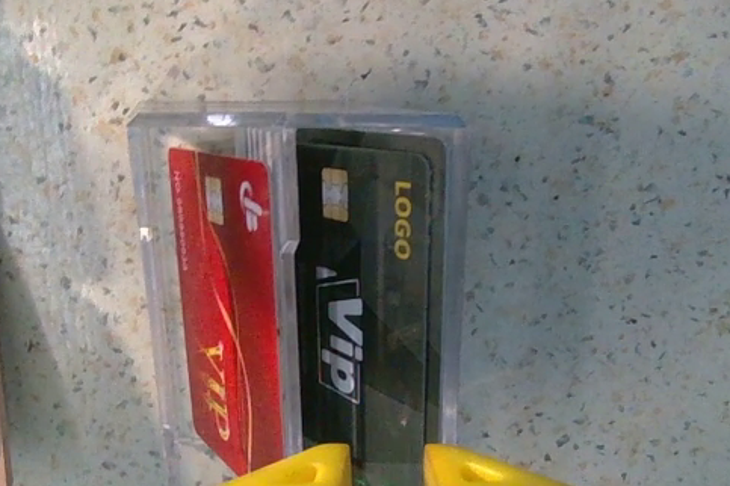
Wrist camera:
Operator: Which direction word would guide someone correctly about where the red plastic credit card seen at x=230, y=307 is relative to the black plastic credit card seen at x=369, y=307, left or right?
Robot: left
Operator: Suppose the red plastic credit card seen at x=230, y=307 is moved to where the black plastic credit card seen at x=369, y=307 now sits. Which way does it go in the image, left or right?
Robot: right
